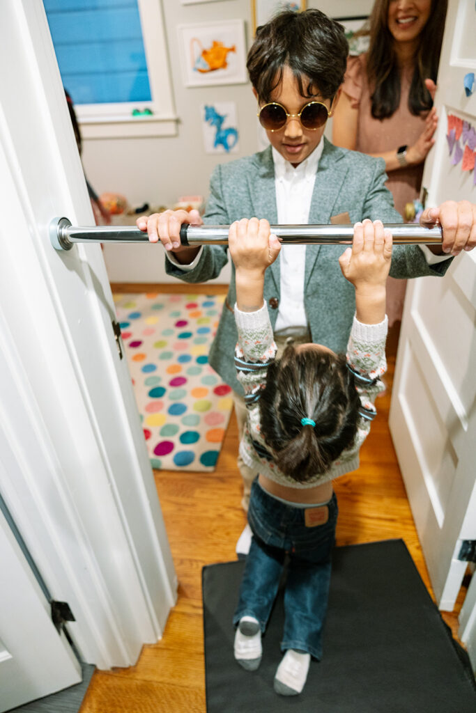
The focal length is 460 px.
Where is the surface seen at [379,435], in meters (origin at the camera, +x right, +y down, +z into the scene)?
(0.54, 0.30, 1.77)

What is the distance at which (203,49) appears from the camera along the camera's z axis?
7.33 feet

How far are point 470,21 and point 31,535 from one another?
137 cm

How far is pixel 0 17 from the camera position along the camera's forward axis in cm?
55

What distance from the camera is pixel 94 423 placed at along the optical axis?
82 cm

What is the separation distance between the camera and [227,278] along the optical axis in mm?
2791

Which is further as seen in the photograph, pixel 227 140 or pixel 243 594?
pixel 227 140

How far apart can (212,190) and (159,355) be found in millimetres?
1400

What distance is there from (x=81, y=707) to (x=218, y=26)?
2604 millimetres

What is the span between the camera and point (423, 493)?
4.46 feet

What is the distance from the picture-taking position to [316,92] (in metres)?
0.79

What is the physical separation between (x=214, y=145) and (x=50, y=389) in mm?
2095

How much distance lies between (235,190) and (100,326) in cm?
40

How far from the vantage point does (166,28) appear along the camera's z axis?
225 centimetres

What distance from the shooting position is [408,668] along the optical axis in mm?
1081

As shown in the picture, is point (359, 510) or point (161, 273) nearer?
point (359, 510)

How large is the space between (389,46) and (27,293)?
129cm

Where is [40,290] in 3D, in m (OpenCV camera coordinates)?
(-0.29, -0.10, 0.68)

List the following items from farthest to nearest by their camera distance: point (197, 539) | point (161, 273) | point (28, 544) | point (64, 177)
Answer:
1. point (161, 273)
2. point (197, 539)
3. point (28, 544)
4. point (64, 177)

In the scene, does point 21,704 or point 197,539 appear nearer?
point 21,704

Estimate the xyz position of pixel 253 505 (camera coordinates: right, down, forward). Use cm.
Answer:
(4, 36, 111)

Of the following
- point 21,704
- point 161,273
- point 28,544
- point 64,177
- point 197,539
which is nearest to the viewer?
point 64,177

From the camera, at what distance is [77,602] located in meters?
1.00
